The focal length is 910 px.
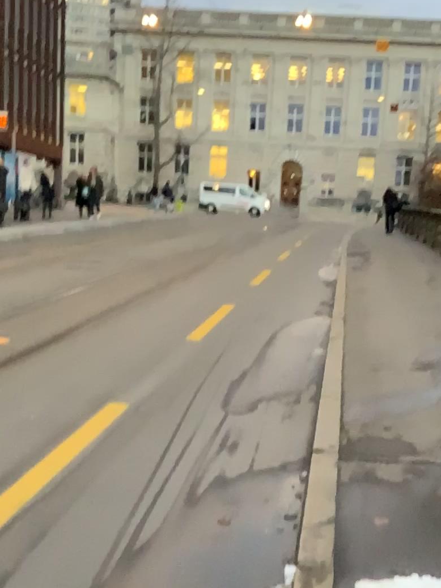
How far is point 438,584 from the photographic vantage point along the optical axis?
3302mm

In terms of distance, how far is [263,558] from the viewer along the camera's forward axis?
3770mm

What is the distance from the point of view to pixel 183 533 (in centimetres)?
405

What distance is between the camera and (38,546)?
3.83 m

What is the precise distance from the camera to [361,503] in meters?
4.25
